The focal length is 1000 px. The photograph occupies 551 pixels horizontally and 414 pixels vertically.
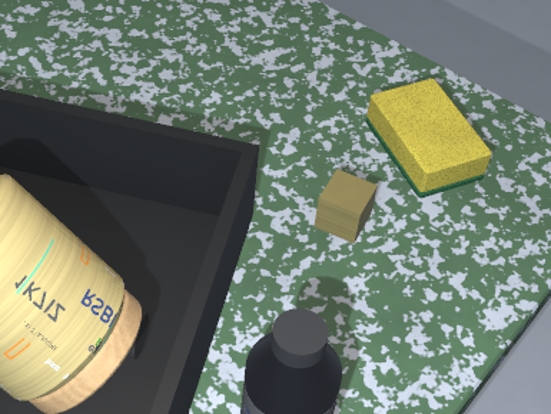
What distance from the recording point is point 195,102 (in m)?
0.82

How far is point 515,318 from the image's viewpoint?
70.4cm

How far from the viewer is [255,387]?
1.799 ft

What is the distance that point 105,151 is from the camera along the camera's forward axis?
716mm

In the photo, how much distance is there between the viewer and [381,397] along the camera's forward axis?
2.142 feet

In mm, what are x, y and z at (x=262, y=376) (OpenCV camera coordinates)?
(-7, 92, 545)

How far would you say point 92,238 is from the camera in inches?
28.23

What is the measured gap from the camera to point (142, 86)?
2.721 feet

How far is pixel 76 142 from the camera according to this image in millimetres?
716

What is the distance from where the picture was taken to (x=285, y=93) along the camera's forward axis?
837 millimetres
